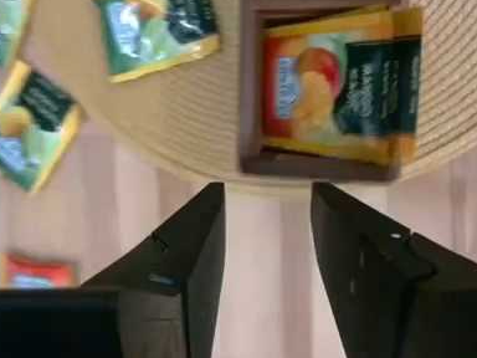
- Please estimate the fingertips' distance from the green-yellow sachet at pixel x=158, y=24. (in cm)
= 18.4
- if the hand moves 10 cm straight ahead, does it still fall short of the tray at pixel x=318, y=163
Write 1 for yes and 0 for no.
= 0
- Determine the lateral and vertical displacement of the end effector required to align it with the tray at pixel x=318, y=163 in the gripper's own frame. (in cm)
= right 2.7 / down 2.2
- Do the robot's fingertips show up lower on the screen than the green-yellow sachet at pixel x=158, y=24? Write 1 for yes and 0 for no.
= 1
